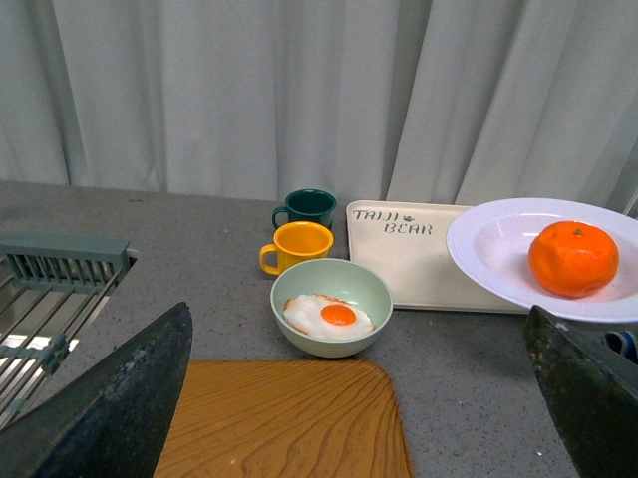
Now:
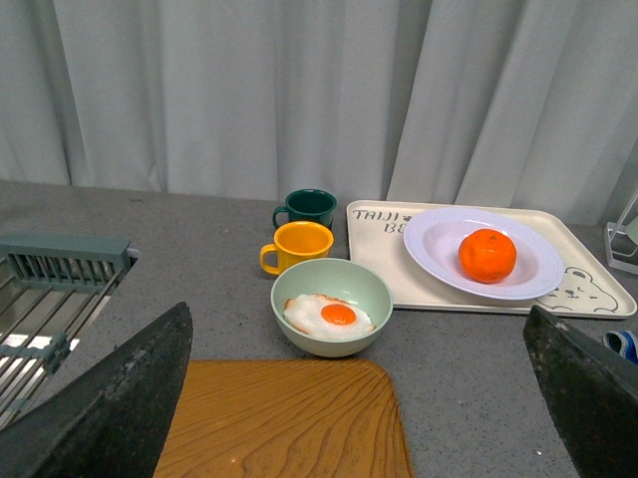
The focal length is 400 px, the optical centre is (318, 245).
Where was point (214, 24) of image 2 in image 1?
[214, 24]
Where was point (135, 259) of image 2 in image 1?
[134, 259]
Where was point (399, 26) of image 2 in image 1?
[399, 26]
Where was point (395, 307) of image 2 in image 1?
[395, 307]
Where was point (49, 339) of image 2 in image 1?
[48, 339]
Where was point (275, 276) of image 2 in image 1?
[275, 276]
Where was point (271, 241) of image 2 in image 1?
[271, 241]
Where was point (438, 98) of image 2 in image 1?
[438, 97]
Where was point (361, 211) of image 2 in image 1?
[361, 211]
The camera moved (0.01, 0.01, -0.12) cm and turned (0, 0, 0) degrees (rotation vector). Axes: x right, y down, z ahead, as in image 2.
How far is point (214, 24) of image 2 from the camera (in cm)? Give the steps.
Match in image 1: (214, 24)
Lens distortion: small
With the camera's turn undone = (214, 24) rotated by (0, 0, 0) degrees = (214, 24)
Shift in x = 214 - 214 = 0 px, too small to triangulate
Depth by eye ≈ 56.8 cm
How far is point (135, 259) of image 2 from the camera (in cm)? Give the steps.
Match in image 1: (134, 259)
Lens distortion: small
With the camera's turn undone = (134, 259) rotated by (0, 0, 0) degrees = (134, 259)
Shift in x = 134 - 135 = -1 px, too small to triangulate
Depth by eye ≈ 59.2 cm
